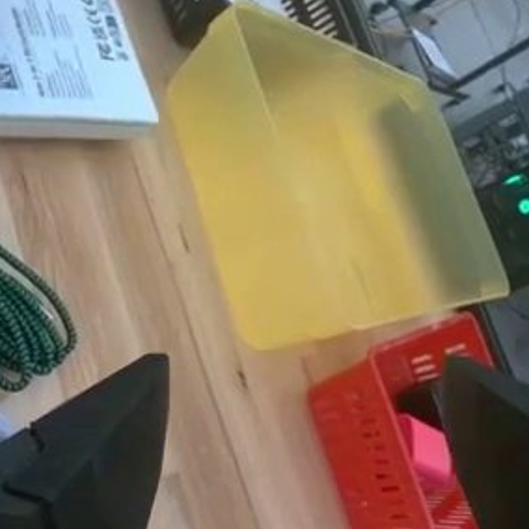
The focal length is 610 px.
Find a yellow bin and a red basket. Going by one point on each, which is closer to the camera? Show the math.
Yellow bin: pixel (349, 233), depth: about 45.2 cm
Red basket: pixel (410, 518), depth: about 29.9 cm
Comparison: 29.9 < 45.2
Closer: red basket
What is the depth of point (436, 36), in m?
3.219
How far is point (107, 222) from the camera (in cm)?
28.7
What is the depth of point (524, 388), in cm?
9.0
